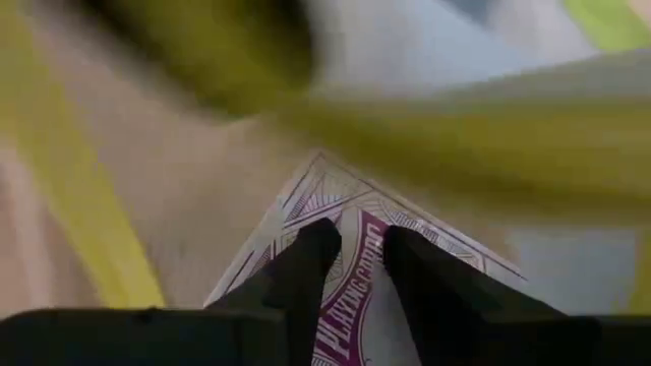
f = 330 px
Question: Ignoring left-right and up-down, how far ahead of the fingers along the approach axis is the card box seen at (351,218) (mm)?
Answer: 5mm

